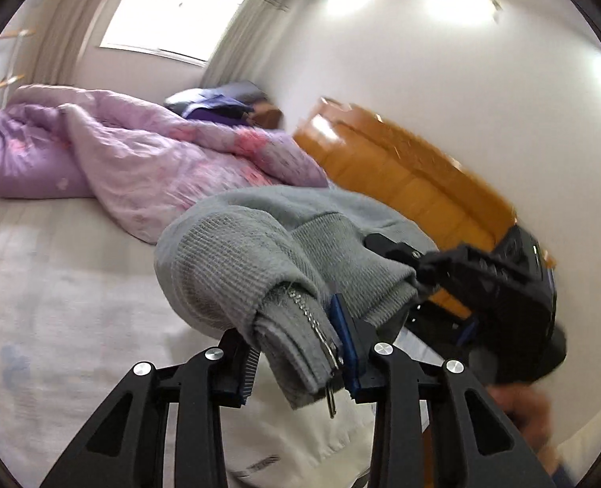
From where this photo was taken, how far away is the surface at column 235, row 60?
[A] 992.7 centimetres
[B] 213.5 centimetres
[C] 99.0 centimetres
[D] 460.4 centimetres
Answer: B
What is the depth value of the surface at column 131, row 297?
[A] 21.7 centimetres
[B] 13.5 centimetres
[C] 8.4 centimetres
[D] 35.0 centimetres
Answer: D
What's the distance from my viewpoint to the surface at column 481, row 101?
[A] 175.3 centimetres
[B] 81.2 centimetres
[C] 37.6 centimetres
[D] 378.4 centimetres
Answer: B
